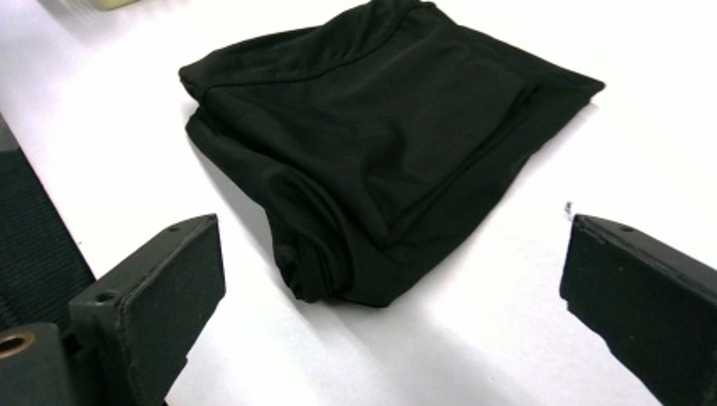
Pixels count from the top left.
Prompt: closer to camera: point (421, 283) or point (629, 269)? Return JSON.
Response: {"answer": "point (629, 269)"}

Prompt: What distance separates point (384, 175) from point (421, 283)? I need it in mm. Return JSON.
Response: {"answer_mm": 53}

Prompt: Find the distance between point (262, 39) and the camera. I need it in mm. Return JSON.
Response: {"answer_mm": 245}

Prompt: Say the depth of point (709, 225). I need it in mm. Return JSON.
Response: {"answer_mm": 169}

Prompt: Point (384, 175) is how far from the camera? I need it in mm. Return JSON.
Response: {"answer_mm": 174}

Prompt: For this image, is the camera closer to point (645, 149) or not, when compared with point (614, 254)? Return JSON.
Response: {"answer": false}

